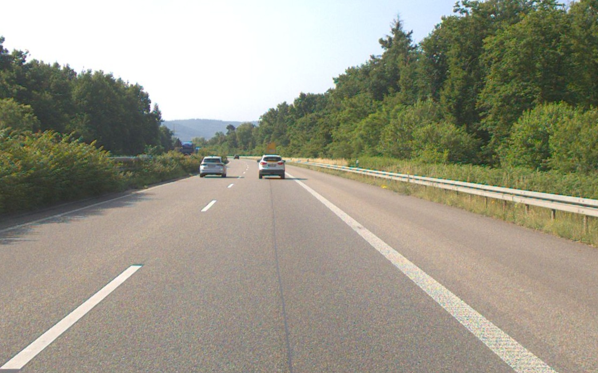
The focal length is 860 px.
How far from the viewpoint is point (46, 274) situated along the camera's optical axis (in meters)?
11.1

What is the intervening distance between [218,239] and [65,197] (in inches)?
485

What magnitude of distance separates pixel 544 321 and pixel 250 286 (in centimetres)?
348

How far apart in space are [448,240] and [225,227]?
499 centimetres

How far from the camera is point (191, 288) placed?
33.2 feet

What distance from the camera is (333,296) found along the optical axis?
375 inches

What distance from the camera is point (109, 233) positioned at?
17.1m

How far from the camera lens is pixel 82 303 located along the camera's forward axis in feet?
29.7

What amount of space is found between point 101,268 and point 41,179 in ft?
41.5

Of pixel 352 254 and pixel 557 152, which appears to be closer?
pixel 352 254

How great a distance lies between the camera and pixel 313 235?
1687cm

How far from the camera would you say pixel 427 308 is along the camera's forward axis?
29.4 ft

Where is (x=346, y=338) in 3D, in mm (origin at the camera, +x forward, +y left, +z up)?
(7443, -407, -1241)

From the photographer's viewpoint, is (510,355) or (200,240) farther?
(200,240)

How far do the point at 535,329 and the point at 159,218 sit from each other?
14.3 meters

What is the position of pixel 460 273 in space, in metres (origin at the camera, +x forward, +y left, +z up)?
(11.65, -2.18, -1.11)

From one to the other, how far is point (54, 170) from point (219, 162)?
34402mm

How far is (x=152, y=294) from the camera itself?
31.5ft

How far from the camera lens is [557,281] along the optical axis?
10.9 m

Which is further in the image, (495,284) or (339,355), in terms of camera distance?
(495,284)

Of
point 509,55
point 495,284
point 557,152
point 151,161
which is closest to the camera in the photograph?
point 495,284

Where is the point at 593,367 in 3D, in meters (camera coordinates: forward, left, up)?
(6.48, -2.20, -1.29)

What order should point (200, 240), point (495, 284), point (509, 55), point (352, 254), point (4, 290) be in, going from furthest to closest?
point (509, 55)
point (200, 240)
point (352, 254)
point (495, 284)
point (4, 290)
